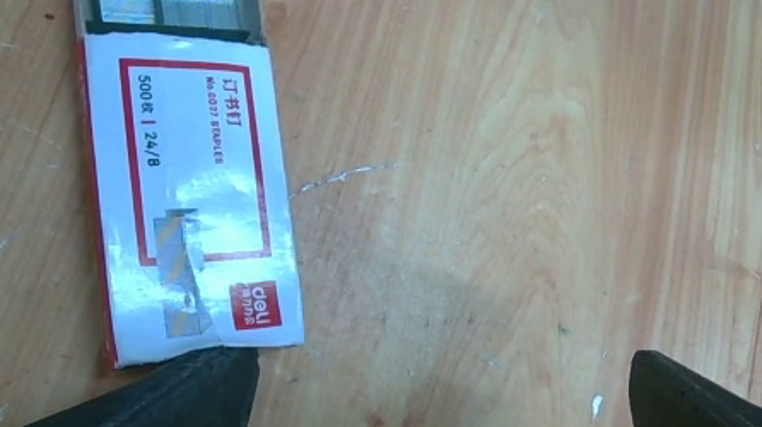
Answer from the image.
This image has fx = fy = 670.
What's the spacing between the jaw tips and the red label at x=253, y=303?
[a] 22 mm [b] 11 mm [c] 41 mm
[c]
